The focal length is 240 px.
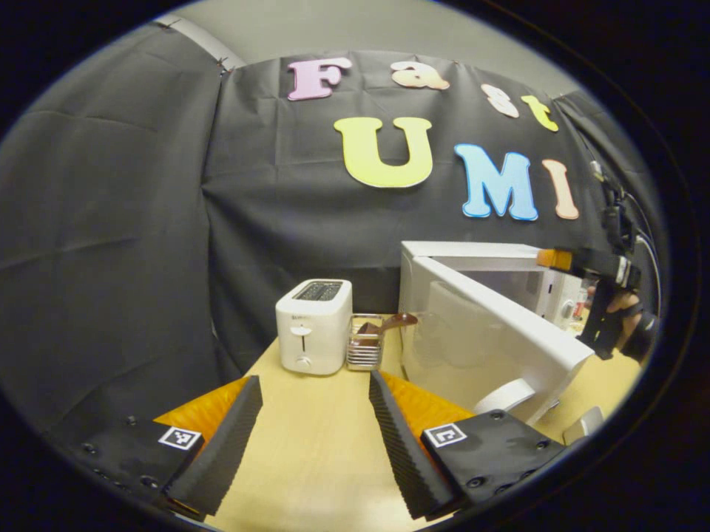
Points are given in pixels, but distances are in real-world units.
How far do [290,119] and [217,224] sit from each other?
519 mm

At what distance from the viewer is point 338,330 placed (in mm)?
435

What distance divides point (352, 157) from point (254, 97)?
54.1cm

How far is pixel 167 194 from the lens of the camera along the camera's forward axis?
0.51m

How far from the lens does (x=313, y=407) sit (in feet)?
1.10

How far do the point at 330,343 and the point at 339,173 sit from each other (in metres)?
0.58

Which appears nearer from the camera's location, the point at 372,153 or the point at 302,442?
the point at 302,442

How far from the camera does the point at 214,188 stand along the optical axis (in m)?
0.67

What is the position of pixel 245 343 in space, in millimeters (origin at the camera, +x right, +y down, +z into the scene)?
(-424, 351, 816)

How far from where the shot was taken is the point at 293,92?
0.69m

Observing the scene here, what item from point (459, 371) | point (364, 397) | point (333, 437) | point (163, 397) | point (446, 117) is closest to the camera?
point (459, 371)

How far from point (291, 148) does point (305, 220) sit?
0.30 m

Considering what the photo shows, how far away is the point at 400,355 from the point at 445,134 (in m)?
0.84

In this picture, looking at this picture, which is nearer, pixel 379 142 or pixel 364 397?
pixel 364 397

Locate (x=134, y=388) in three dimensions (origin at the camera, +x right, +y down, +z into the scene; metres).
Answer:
(-0.573, 0.384, 0.338)

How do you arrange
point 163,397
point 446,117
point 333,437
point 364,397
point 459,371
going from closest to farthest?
point 459,371, point 333,437, point 364,397, point 163,397, point 446,117

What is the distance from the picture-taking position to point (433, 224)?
2.496 feet

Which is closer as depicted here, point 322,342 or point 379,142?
point 322,342

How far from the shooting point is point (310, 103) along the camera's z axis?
2.289 ft

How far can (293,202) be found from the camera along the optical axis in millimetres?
715

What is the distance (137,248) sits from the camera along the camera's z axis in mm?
419

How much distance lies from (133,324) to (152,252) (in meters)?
0.23

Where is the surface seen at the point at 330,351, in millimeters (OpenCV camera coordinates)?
(-42, 188, 430)
